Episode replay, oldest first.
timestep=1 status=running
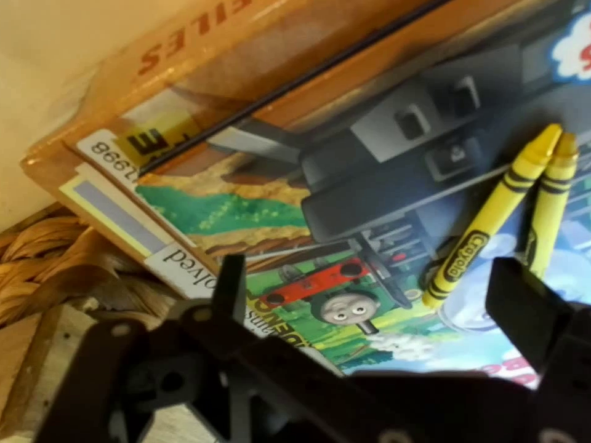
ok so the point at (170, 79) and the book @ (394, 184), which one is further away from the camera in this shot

The book @ (394, 184).

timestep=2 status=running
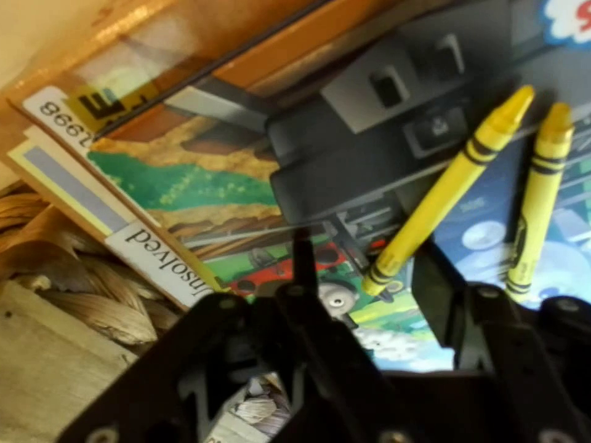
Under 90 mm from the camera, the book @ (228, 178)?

No.

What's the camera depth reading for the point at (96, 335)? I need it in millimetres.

167 mm.

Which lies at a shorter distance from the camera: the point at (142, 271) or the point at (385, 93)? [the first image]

The point at (385, 93).

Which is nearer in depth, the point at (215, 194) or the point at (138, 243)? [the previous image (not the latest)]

The point at (215, 194).

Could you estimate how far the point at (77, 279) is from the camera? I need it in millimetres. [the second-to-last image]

169 mm.

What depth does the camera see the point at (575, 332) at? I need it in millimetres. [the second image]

113 mm.

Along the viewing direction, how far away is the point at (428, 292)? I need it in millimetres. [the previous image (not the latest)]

188 mm.

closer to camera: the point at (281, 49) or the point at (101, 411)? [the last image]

The point at (101, 411).

